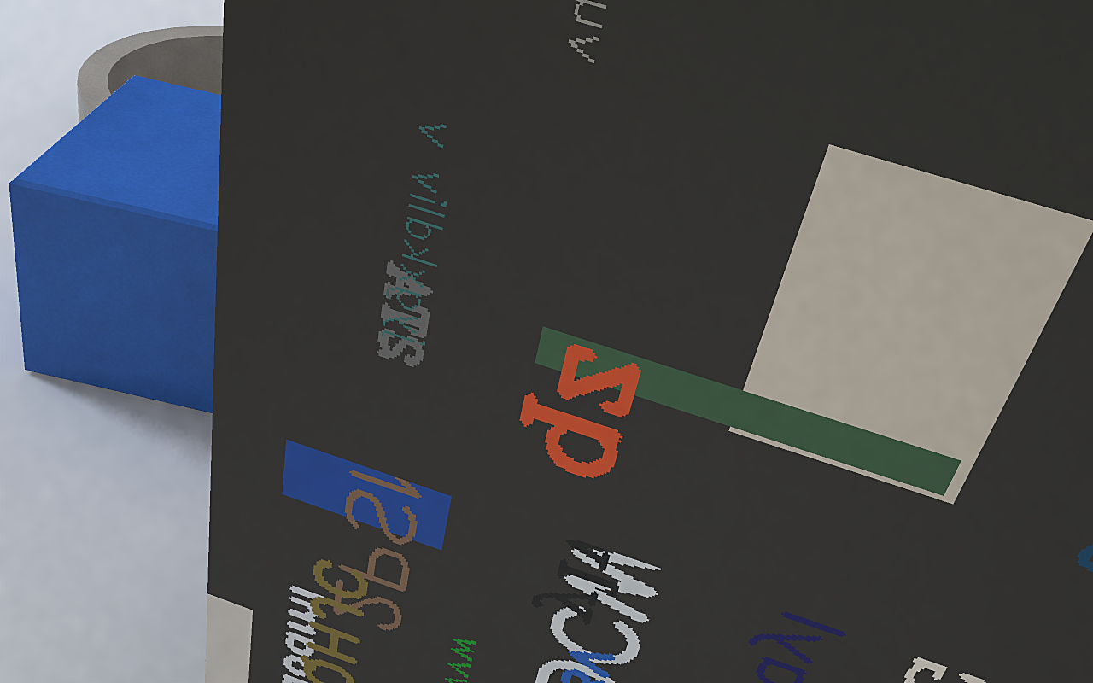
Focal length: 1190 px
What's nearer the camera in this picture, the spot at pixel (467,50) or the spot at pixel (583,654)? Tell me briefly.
the spot at pixel (467,50)
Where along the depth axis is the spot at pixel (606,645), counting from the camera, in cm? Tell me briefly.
It's 13.4 centimetres away.
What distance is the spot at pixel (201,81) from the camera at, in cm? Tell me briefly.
I'd say 38.2 centimetres.
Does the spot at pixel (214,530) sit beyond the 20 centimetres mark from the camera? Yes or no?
No
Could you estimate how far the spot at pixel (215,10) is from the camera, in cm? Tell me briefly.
It's about 45.3 centimetres away.
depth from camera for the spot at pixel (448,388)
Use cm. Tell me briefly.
12.1 centimetres from the camera.
